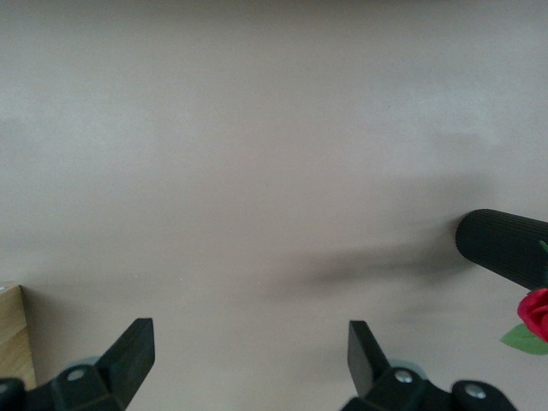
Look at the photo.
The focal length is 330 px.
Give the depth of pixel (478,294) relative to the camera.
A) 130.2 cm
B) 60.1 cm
B)

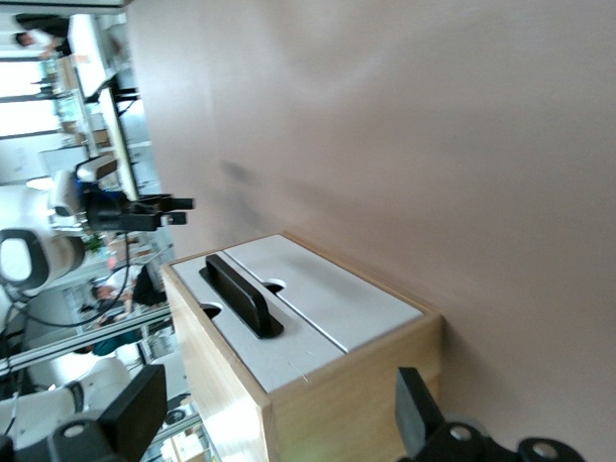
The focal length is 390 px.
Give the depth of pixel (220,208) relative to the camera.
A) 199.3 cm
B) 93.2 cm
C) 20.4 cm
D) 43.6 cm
B)

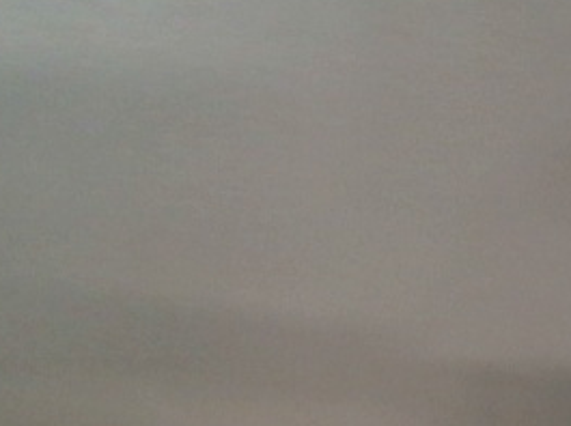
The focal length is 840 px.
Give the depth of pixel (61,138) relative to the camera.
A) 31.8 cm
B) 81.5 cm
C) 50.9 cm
A)

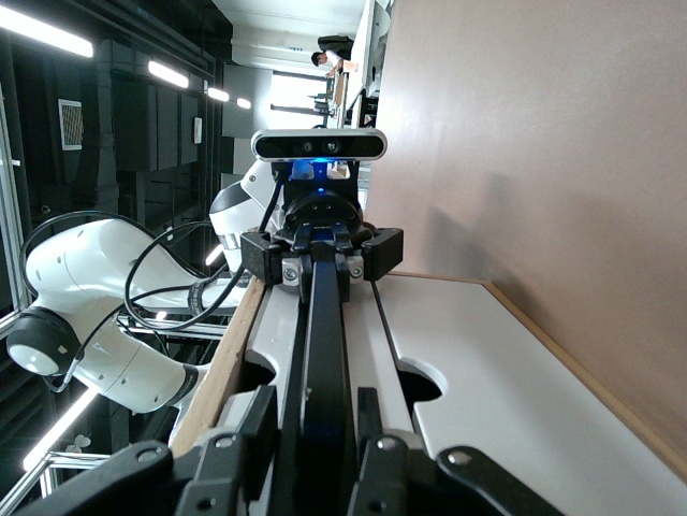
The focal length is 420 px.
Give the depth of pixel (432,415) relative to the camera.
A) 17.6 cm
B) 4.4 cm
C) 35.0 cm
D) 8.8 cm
A)

